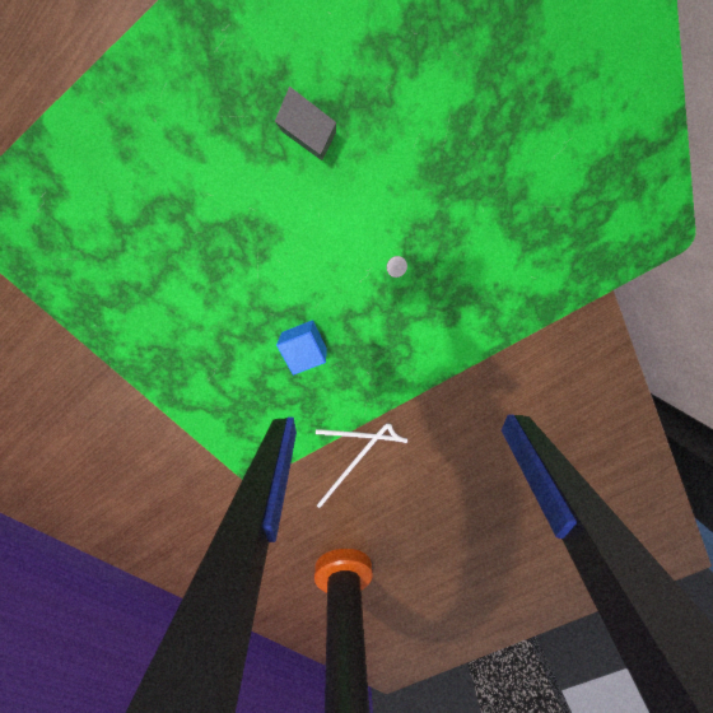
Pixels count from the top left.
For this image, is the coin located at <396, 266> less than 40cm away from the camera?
yes
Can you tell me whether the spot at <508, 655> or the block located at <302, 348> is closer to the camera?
the block located at <302, 348>
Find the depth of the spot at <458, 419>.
36.6cm
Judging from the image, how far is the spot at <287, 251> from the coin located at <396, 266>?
10.0cm
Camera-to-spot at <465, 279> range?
29.0cm
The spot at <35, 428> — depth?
33.3cm
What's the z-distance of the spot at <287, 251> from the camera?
26.9cm
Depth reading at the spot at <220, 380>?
32.1cm
